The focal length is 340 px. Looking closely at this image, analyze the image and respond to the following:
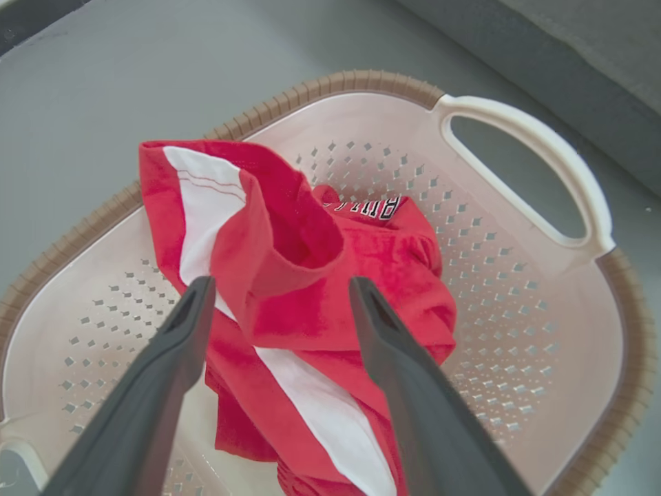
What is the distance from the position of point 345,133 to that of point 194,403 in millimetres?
262

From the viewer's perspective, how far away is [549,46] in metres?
0.296

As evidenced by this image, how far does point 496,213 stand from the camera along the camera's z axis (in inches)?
8.49

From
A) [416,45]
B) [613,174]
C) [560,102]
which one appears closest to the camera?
[560,102]

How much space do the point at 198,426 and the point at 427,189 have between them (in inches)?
10.87

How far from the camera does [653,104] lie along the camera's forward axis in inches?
10.54

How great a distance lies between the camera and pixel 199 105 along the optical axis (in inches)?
16.41

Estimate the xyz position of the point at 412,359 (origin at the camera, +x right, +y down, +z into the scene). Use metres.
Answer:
(0.017, 0.024, 0.072)

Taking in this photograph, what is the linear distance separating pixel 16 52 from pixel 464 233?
0.623 meters

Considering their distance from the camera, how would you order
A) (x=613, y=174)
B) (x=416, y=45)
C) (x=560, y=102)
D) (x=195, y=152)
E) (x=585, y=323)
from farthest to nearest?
(x=416, y=45) → (x=613, y=174) → (x=560, y=102) → (x=585, y=323) → (x=195, y=152)

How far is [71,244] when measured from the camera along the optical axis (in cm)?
18.1

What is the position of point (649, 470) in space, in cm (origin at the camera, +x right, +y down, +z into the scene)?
(31.9, 22.2, 33.7)

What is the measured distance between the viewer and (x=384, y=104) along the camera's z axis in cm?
22.3

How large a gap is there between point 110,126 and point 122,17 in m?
0.190

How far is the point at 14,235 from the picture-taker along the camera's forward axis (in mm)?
337

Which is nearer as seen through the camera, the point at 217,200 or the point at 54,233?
the point at 217,200

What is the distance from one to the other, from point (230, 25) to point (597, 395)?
0.553m

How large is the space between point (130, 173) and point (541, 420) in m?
0.437

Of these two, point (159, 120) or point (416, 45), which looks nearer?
point (159, 120)

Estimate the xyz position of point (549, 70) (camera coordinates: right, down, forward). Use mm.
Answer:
(189, -154, 311)

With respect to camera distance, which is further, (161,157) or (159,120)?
(159,120)

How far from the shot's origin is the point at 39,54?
1.377ft

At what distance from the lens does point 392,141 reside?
241 millimetres
